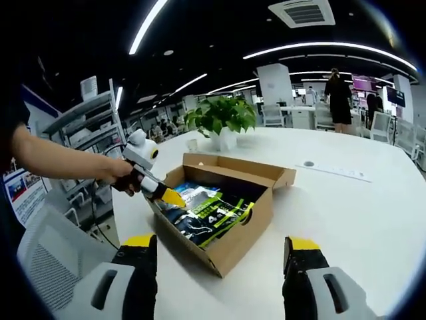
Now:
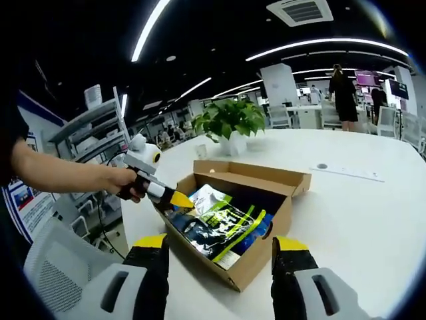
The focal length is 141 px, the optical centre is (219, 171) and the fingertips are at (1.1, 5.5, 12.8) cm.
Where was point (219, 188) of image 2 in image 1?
[206, 179]
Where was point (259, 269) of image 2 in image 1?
[241, 256]
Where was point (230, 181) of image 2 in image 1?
[216, 173]
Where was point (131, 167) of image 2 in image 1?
[129, 160]
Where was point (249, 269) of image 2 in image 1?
[229, 253]
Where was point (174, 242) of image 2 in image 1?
[162, 231]
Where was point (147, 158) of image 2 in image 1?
[145, 153]
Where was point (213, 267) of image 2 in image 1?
[199, 255]
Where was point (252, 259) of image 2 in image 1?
[232, 243]
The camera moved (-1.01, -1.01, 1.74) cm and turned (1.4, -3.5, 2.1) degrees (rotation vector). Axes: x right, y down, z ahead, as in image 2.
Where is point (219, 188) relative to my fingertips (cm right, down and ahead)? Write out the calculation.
In image 1: (206, 179)
Lens distortion: small
With the camera's turn undone = (206, 179) rotated by (-1.4, 3.5, -2.1) degrees = (215, 183)
Parallax in y = 183 - 188 = -5 px, too small to triangulate
Depth ≈ 34.6 cm
Right of the camera = (x - centre x) × depth / focal length = (219 - 219) × 34.6 / 141 = 0.0 cm
Down from the camera = (y - centre y) × depth / focal length = (188 - 171) × 34.6 / 141 = 4.2 cm
Offset = (right, down, depth) - fingertips = (0.0, 4.2, 34.6) - (1.1, 5.5, 12.8) = (-1.1, -1.3, 21.8) cm
Between the fingers? no
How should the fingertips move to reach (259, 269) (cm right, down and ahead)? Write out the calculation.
In image 1: (241, 256)
Lens distortion: too large to triangulate
Depth ≈ 17.8 cm
Right of the camera ≈ 6.4 cm
Down from the camera ≈ 15.6 cm
Offset = (right, down, depth) - fingertips = (6.4, 15.6, 17.8) - (1.1, 5.5, 12.8) = (5.3, 10.1, 5.0) cm
Between the fingers? no
